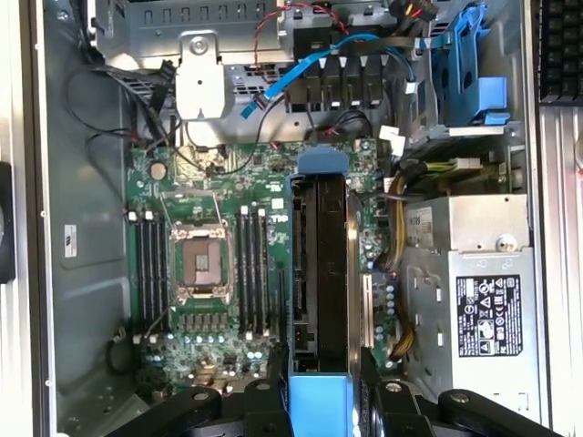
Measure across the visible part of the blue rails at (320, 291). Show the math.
Real size ≈ 1.9 cm
Opposite edges: (292, 291), (346, 291)
Size in the image = 346 - 292 = 54 px
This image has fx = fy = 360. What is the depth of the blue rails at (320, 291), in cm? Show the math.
Depth = focal length × real size / size in the image = 360 × 1.9 / 54 = 12.7 cm
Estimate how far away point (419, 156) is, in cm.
39.2
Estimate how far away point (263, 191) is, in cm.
43.9
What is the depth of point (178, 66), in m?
0.363
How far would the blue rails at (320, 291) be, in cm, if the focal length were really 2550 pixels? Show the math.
Depth = focal length × real size / size in the image = 2550 × 1.9 / 54 = 89.7 cm
